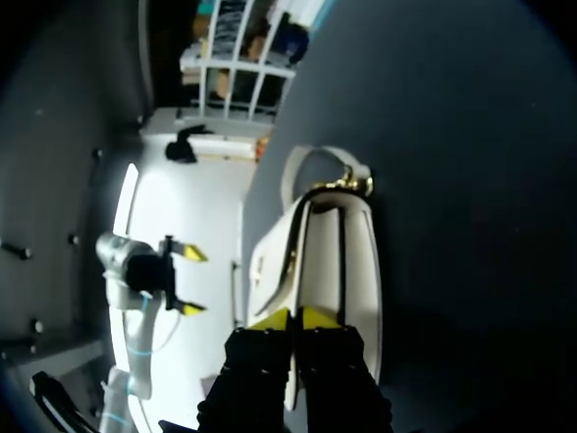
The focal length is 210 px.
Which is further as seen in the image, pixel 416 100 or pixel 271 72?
pixel 271 72

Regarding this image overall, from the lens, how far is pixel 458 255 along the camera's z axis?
72 millimetres

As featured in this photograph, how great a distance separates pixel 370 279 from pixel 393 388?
3.08 inches

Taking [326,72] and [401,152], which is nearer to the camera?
[401,152]

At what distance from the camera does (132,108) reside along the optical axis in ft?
8.00

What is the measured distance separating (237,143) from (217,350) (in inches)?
122.75

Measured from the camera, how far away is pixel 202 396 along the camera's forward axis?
1.91 m

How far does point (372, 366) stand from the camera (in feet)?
0.31

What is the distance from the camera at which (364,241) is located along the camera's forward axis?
0.12 m

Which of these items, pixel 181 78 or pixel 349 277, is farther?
pixel 181 78

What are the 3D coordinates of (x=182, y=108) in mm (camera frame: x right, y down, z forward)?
(-2042, -2097, 3245)

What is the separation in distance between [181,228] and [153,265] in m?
2.67

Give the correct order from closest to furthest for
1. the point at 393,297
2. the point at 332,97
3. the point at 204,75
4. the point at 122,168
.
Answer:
the point at 393,297 → the point at 332,97 → the point at 204,75 → the point at 122,168

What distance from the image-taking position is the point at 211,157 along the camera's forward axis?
306.6cm

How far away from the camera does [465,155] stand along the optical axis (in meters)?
0.07

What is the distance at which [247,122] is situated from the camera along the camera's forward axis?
3.39 m

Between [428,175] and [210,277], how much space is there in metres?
2.83

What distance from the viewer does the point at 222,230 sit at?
9.225ft

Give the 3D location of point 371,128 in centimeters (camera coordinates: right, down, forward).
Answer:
(6.4, -6.9, 14.3)

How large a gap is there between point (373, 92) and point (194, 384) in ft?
10.79

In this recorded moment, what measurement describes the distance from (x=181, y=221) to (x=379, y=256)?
3.02 m

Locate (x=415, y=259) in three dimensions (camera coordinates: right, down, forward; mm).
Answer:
(70, 23, 98)

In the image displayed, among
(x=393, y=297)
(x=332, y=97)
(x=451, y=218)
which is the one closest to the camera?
(x=451, y=218)
